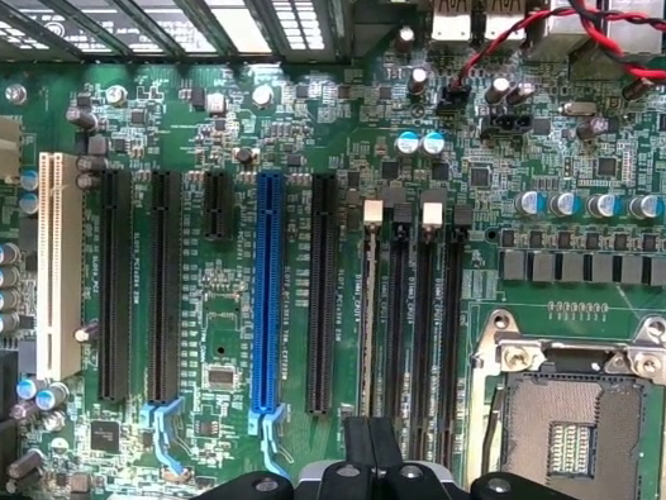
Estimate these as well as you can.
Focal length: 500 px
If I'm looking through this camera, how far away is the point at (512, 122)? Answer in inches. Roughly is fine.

Approximately 7 inches.

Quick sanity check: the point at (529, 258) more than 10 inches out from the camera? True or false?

False.

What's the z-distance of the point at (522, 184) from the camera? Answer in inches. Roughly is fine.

Approximately 7 inches.

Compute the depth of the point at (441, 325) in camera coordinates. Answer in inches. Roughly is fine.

Approximately 7 inches.

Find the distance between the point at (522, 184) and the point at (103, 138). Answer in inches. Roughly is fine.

Approximately 6 inches.

